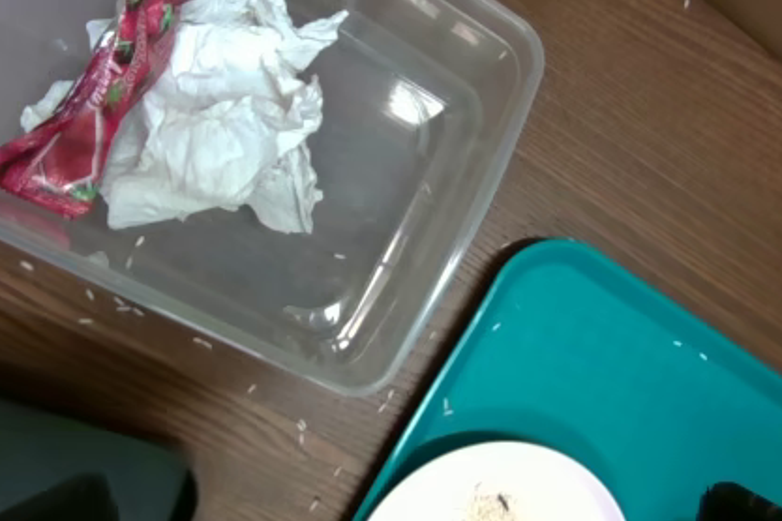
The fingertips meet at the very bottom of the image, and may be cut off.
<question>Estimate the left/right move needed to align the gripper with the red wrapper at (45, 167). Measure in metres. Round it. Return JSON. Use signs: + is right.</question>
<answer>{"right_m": -0.18}</answer>
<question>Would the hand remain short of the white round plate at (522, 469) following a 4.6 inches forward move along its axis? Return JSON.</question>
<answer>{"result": true}</answer>
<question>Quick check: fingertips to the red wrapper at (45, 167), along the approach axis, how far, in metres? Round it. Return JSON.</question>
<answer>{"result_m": 0.22}</answer>
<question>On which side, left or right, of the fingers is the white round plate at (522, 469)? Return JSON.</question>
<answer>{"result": "right"}</answer>
